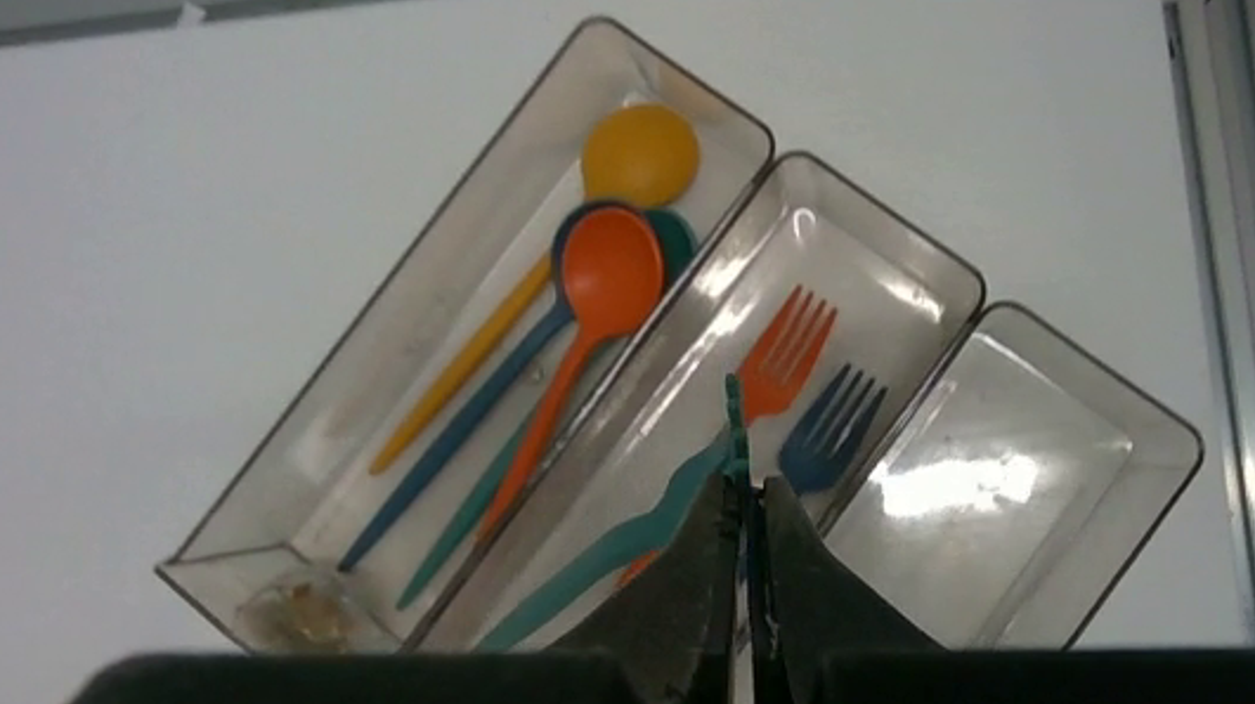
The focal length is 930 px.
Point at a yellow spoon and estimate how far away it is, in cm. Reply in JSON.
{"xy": [639, 157], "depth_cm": 33.2}
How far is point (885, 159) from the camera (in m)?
0.343
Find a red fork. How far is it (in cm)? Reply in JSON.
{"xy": [790, 346], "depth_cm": 33.8}
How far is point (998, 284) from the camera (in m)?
0.335
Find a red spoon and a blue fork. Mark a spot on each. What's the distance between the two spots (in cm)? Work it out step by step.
Red spoon: pixel (608, 272), depth: about 32.0 cm
Blue fork: pixel (833, 421), depth: about 33.4 cm
Difference across the image: about 9.4 cm
Depth difference = 33.4 - 32.0 = 1.4 cm
Straight-line distance = sqrt(difference across the image^2 + depth difference^2) = sqrt(9.4^2 + 1.4^2) = 9.5 cm
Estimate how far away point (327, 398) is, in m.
0.336
